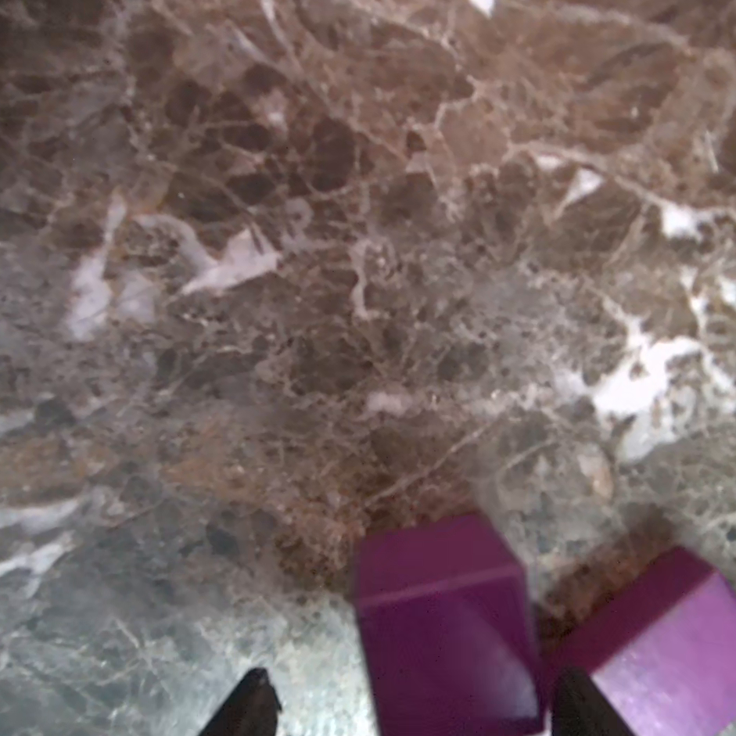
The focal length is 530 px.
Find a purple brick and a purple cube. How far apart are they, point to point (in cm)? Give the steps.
Purple brick: pixel (670, 649), depth ~ 10.6 cm
Purple cube: pixel (441, 583), depth ~ 8.8 cm
Offset across the image ~ 5.1 cm
Depth offset = 10.6 - 8.8 = 1.8 cm
Distance = sqrt(offset across the image**2 + depth offset**2) = sqrt(5.1**2 + 1.8**2) = 5.4 cm
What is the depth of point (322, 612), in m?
0.114
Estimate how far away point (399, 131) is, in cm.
10.9
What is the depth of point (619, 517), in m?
0.119
